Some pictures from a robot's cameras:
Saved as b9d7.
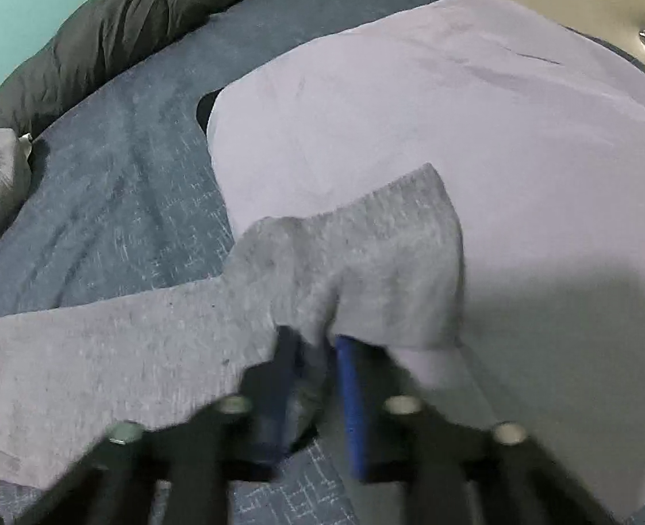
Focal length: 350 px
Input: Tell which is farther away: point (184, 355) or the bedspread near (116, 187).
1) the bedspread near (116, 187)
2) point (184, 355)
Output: 1)
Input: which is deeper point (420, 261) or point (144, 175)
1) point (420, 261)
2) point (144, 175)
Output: 2)
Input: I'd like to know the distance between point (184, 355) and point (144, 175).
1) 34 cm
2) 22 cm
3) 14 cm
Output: 2)
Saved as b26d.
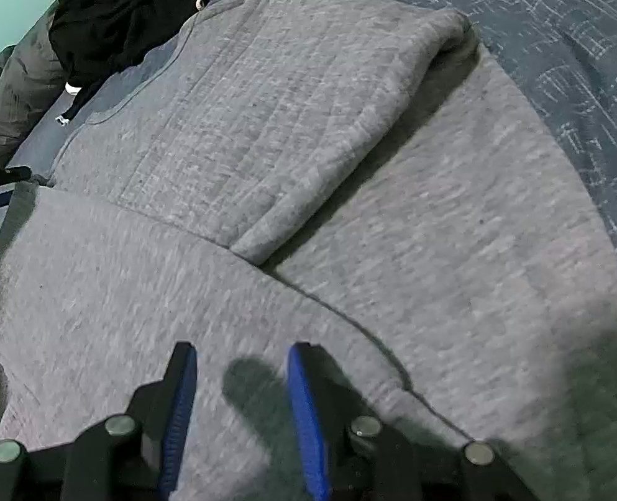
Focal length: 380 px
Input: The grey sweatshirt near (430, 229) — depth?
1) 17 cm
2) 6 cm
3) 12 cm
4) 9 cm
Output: 3)
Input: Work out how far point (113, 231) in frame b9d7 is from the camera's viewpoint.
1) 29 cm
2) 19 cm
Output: 1)
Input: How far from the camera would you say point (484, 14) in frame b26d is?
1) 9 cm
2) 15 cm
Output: 2)
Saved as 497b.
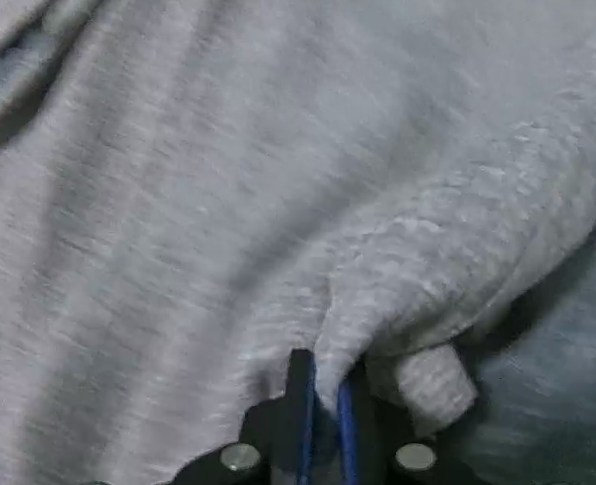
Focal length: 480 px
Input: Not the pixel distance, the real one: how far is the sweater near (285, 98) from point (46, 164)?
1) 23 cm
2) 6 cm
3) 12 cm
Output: 3)
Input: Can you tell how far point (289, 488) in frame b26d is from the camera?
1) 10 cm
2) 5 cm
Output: 1)
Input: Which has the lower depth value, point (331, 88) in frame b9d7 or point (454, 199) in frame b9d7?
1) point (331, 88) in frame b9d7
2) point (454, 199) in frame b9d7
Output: 2)
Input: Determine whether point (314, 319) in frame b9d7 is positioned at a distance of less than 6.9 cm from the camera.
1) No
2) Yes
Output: 1)
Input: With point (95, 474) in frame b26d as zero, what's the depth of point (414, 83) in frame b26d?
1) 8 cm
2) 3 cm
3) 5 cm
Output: 1)
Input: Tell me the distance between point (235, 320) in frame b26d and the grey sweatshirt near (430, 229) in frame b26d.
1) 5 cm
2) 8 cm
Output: 2)
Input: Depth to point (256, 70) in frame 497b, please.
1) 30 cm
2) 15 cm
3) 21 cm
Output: 3)
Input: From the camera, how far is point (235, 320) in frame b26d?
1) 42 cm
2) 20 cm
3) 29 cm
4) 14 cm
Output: 4)
